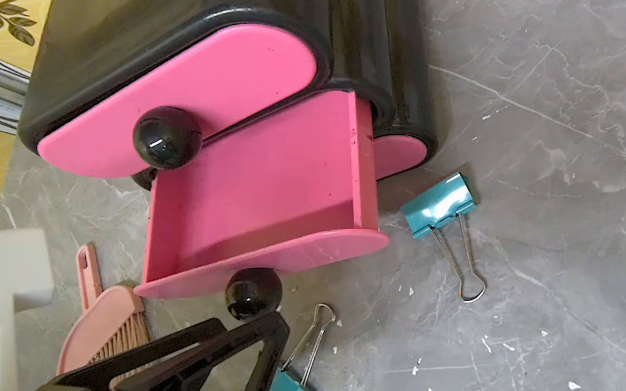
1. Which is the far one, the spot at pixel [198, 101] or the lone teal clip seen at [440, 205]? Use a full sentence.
Of the pair the spot at pixel [198, 101] and the lone teal clip seen at [440, 205], the one farther out is the lone teal clip seen at [440, 205].
